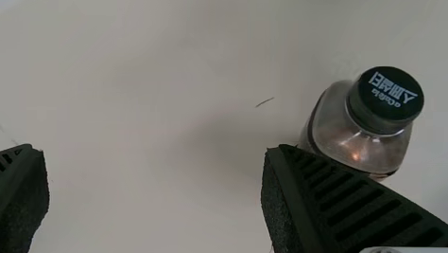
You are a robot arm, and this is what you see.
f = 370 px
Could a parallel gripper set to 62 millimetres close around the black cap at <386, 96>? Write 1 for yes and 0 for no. 1
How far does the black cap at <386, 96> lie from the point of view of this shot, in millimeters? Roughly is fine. I'd say 217 millimetres.
